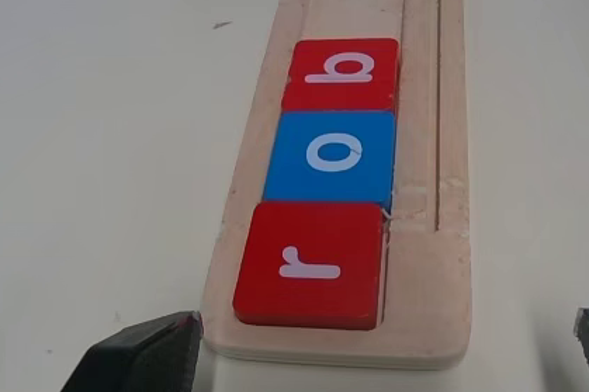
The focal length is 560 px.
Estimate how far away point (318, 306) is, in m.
0.117
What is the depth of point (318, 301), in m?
0.118
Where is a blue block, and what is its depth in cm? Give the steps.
Pixel: (332, 156)
Edges: (273, 152), (392, 160)
Apparent size = √((392 - 273)² + (160 - 152)²) = 119 px
Real size ≈ 3.1 cm
Distance = focal length × real size / apparent size = 560 × 3.1 / 119 = 14.6 cm
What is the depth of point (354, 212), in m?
0.130
